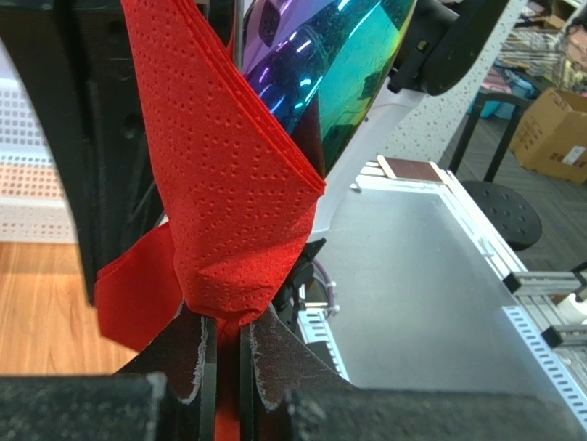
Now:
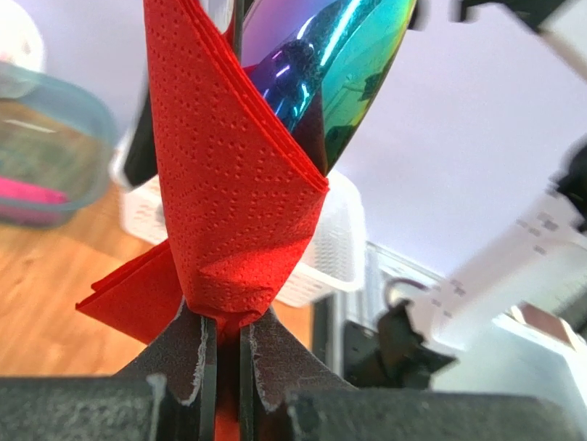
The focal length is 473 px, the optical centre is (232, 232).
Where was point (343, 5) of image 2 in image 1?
moved
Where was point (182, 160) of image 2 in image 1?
moved
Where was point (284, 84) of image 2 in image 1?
moved
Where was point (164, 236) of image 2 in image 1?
[12, 230]
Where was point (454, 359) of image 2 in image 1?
[320, 241]
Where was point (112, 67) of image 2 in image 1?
out of view
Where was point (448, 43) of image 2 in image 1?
out of view
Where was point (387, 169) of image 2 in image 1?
hidden
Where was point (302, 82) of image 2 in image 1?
moved
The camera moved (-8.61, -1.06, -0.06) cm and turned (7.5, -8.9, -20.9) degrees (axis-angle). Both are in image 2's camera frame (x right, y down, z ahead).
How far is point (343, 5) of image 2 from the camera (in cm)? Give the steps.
In image 1: it moved, so can't triangulate
Depth ≈ 9.1 cm
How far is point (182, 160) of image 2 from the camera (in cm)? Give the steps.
In image 1: it moved, so can't triangulate
Depth ≈ 9.1 cm
